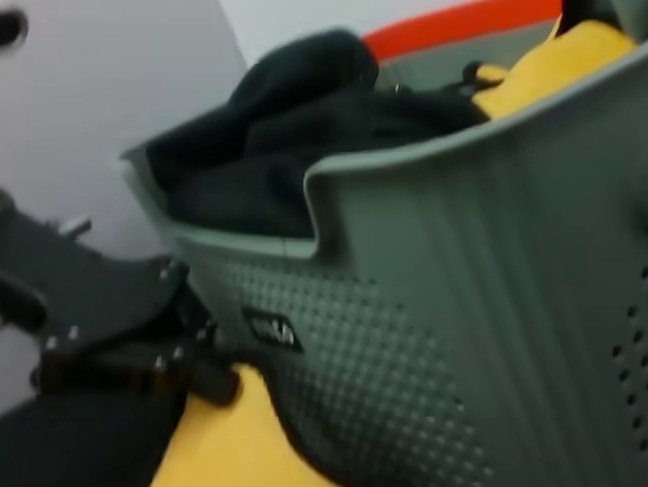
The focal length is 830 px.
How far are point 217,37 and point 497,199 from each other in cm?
55.5

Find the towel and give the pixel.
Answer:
[230, 480]

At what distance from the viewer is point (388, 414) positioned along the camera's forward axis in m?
0.32

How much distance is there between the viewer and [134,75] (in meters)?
0.70

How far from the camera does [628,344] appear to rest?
26.1cm

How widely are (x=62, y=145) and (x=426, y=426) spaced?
1.539 ft

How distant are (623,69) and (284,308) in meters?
0.17

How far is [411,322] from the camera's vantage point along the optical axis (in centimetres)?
28.0

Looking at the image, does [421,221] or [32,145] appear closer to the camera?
[421,221]

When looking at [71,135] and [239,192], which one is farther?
[71,135]

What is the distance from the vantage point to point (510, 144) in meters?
0.23

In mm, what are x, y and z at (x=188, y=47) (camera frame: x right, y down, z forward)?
(-117, -169, 727)

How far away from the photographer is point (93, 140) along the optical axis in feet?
2.27

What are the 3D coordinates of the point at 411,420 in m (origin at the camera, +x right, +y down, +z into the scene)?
(0.033, 0.066, 0.311)

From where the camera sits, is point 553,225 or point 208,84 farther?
point 208,84

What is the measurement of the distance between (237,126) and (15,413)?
0.35 metres

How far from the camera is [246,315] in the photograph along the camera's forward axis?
377 millimetres

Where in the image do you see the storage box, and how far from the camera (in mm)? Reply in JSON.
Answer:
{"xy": [505, 300], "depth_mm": 250}

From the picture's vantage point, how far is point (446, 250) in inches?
9.88
